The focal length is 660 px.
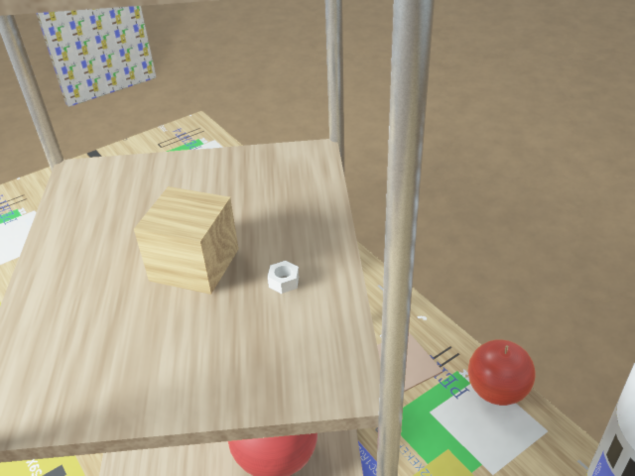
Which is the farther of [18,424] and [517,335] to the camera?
[517,335]

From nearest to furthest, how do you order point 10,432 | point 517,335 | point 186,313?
point 10,432, point 186,313, point 517,335

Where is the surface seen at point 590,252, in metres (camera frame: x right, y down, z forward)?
(0.792, 0.042, 1.918)

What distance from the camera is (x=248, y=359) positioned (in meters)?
0.408

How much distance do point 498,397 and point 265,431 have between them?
351 millimetres

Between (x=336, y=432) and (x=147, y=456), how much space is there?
0.609ft

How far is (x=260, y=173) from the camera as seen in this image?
55.7 centimetres

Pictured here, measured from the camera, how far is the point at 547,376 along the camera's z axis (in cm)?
159.7

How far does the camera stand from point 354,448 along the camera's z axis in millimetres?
640

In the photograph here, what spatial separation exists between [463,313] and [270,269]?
4.541 ft

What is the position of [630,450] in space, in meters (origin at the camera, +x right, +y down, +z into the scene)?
(0.225, 0.153, 0.475)

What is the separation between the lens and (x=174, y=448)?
648 millimetres

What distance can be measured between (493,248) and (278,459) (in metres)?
1.489

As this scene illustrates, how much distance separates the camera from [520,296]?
5.904ft

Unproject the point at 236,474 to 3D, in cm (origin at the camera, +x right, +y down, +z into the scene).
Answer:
(-7.6, 22.3, 62.5)

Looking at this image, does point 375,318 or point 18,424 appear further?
point 375,318

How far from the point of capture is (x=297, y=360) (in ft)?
1.330

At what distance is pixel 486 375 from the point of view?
65.3 centimetres

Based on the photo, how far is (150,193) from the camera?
0.541 meters

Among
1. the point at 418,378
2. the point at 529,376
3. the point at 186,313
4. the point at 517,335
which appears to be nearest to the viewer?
the point at 186,313

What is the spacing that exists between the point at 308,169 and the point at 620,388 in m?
1.305

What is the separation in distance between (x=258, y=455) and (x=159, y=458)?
12.4 cm
